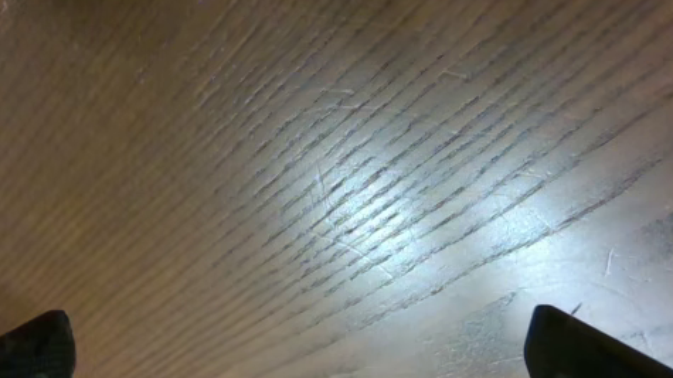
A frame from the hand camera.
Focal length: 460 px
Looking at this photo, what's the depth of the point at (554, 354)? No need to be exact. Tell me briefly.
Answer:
The point at (554, 354) sits 90 millimetres from the camera.
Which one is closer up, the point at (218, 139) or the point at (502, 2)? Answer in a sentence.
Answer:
Of the point at (218, 139) and the point at (502, 2), the lower depth value goes to the point at (502, 2).
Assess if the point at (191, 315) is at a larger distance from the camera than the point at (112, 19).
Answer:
yes
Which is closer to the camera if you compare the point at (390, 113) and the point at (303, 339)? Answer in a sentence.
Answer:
From the camera's viewpoint, the closer of the point at (390, 113) and the point at (303, 339) is the point at (390, 113).
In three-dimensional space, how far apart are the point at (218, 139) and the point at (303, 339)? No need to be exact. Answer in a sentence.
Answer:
The estimated distance from the point at (303, 339) to the point at (218, 139) is 92 millimetres.
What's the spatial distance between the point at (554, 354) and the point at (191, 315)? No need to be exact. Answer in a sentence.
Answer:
Between the point at (554, 354) and the point at (191, 315), the distance is 141 millimetres.
